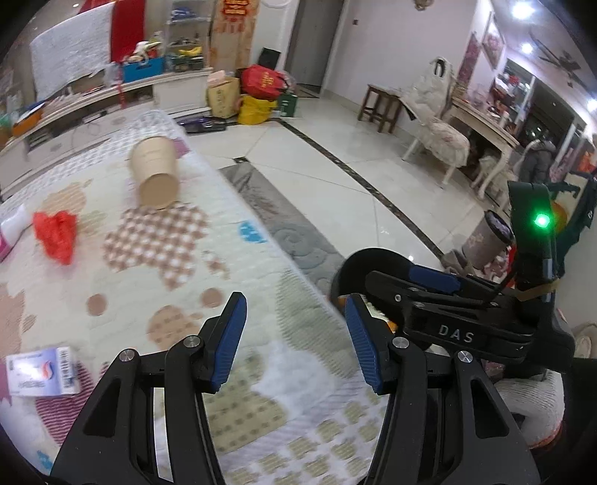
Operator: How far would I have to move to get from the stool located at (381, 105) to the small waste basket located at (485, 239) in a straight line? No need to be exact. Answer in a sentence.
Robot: As the crow flies, the stool located at (381, 105) to the small waste basket located at (485, 239) is 85 inches.
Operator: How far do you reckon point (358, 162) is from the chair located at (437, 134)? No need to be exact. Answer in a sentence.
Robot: The 3D distance between point (358, 162) and the chair located at (437, 134) comes to 31 inches.
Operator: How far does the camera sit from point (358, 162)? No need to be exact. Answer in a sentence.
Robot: Relative to the camera, point (358, 162) sits at a depth of 63 inches.
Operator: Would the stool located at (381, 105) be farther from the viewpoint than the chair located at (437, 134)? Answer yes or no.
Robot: yes
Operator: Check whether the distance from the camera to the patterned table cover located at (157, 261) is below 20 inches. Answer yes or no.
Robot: yes
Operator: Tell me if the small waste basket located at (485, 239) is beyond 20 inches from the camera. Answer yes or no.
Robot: yes
